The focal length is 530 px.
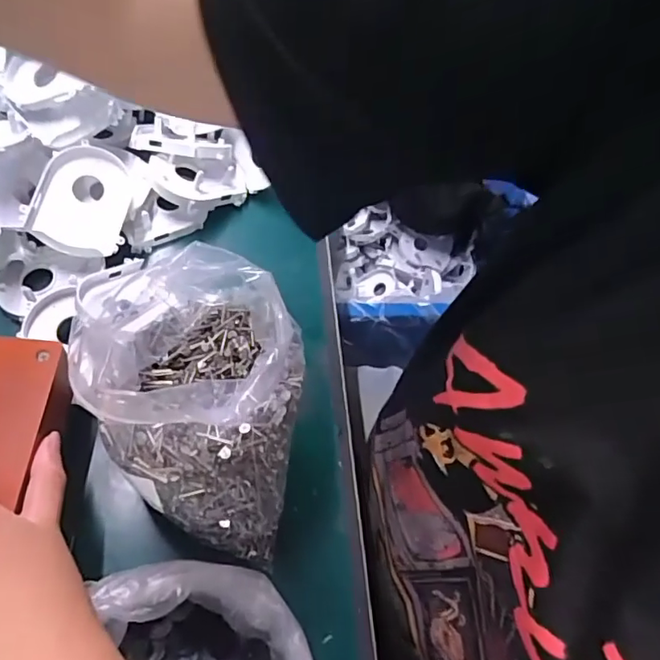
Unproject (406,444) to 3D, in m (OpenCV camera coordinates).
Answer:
(0.039, 0.060, 0.304)

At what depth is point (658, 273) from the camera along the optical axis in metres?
0.202

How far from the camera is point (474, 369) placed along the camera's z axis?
0.243 m

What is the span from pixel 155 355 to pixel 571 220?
0.211 meters

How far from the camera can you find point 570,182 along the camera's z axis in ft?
0.694

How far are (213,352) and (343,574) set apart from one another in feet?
0.514

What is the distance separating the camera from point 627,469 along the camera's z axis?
0.205 m

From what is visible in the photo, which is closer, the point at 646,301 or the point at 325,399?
the point at 646,301

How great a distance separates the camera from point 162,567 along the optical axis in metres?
0.287

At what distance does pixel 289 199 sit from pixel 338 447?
0.638 ft

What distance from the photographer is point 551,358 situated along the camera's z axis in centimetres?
22.4

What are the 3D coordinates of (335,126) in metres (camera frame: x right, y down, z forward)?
(0.002, -0.088, 0.223)

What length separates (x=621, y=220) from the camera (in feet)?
0.677

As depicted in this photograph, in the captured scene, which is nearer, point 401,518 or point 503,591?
point 503,591

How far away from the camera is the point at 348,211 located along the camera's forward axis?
0.258 meters

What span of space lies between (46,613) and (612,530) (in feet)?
0.722

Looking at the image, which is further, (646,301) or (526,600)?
(526,600)

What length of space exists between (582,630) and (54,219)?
37.7 centimetres

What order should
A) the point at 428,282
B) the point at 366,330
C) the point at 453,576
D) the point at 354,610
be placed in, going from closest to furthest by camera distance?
the point at 453,576
the point at 354,610
the point at 366,330
the point at 428,282

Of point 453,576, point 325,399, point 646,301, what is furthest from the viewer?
point 325,399

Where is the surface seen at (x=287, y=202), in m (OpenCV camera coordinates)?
(-0.021, -0.062, 0.249)

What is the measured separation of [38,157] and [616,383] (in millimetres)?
391

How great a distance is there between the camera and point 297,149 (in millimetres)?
230
